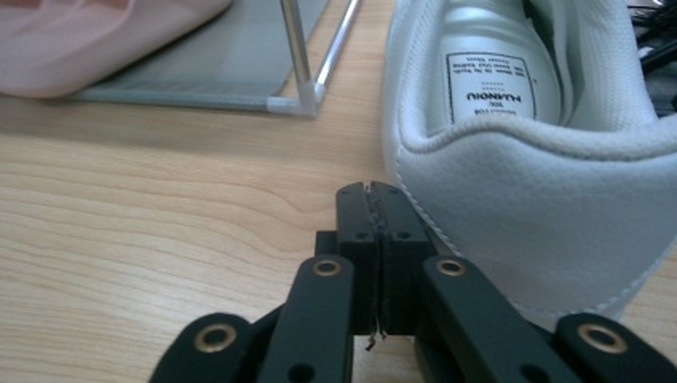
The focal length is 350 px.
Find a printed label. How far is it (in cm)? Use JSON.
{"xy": [489, 88], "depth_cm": 14.3}
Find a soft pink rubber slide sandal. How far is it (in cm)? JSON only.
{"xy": [66, 51], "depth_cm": 26.0}
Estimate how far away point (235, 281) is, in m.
0.168
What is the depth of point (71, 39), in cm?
27.1
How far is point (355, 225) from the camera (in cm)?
8.6
